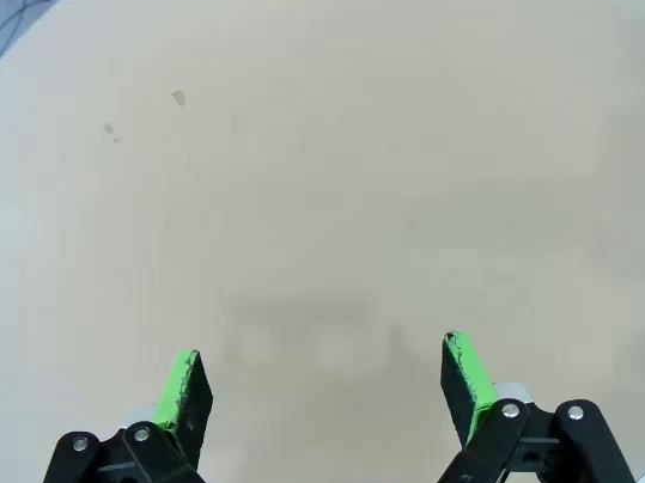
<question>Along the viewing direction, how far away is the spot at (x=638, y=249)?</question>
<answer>Around 0.220m.</answer>
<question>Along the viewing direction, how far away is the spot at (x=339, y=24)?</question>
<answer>Around 0.262m.</answer>
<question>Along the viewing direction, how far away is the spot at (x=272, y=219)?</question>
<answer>Around 0.257m.</answer>
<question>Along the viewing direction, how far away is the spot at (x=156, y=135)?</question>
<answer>Around 0.274m.</answer>
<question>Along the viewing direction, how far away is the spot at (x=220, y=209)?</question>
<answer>Around 0.262m.</answer>
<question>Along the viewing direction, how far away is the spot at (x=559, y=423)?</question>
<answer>Around 0.086m.</answer>
